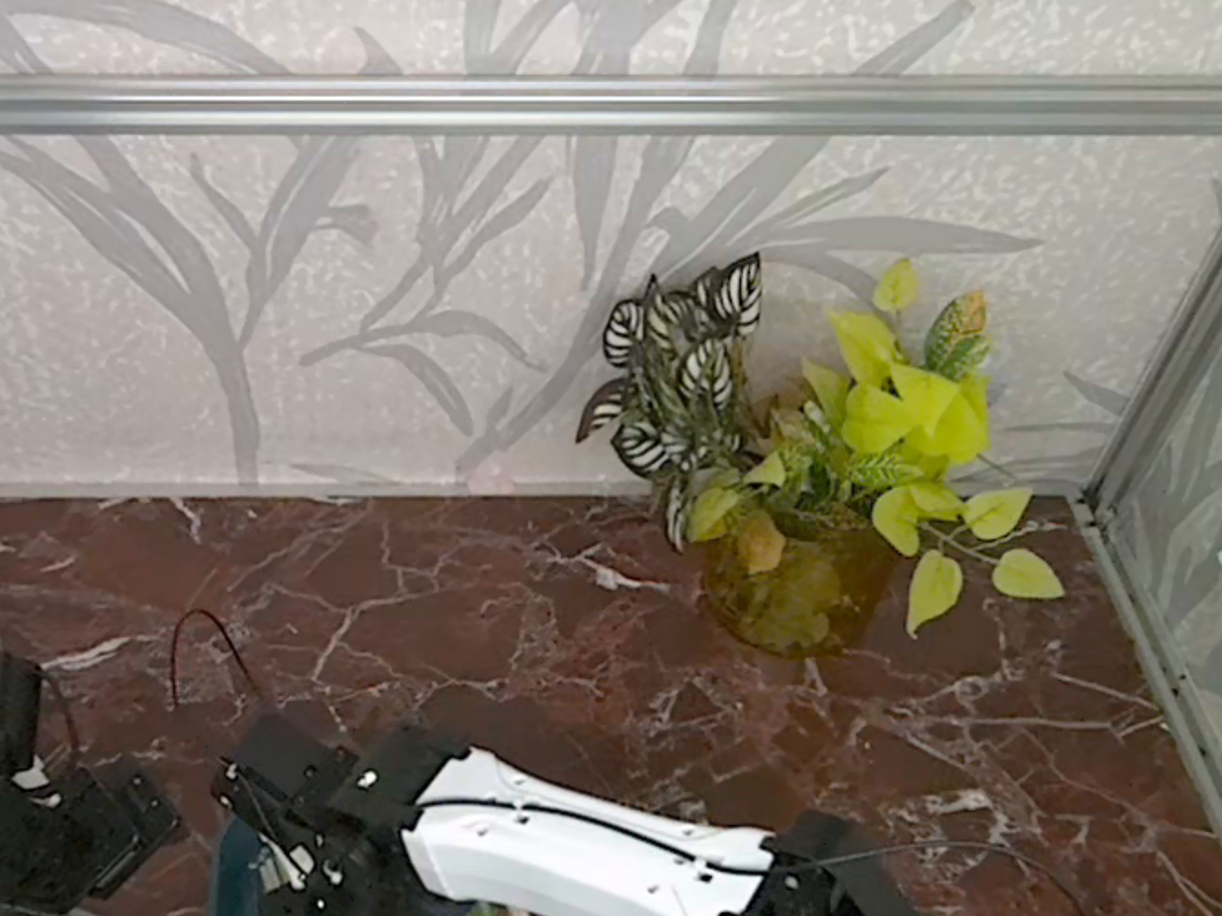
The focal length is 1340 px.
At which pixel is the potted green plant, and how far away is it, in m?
(791, 498), 0.981 m
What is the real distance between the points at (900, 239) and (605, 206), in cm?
24.1
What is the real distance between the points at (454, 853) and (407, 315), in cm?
60.4
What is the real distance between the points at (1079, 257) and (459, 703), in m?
0.620
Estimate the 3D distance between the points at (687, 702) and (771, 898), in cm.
51.6
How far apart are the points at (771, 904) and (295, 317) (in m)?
0.713
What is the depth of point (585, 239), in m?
1.082
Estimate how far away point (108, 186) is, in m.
1.030
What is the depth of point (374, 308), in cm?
112.3
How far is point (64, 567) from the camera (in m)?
1.184
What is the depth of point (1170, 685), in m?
1.150
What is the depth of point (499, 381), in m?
1.186
